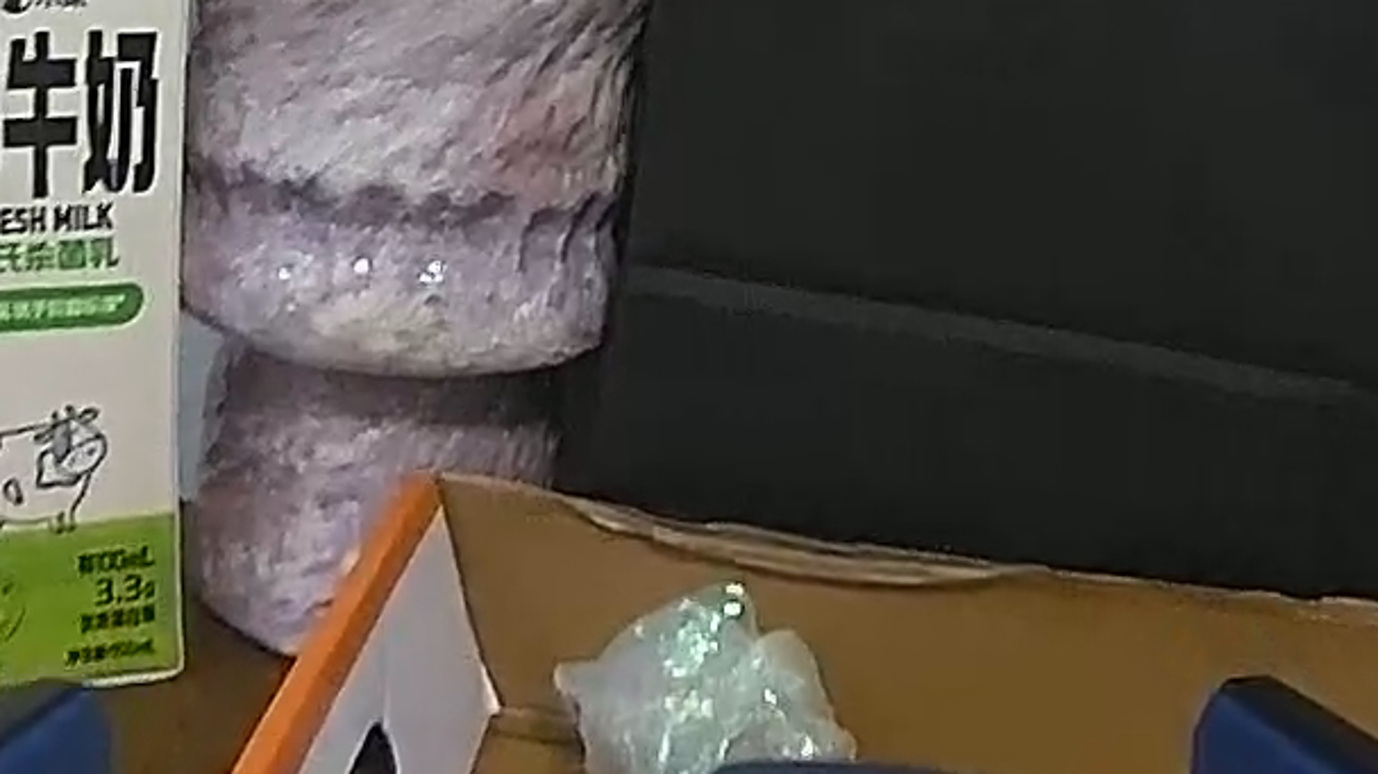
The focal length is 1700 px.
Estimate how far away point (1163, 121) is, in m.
0.392
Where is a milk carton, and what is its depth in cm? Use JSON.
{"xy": [37, 264], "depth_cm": 38.0}
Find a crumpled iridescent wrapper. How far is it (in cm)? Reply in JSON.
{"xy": [698, 691], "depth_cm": 37.1}
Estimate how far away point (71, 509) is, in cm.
40.2
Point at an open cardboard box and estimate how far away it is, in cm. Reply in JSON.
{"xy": [1027, 613], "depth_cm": 40.7}
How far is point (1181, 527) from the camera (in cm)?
40.9
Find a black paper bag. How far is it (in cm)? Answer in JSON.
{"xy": [1161, 103], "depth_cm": 39.1}
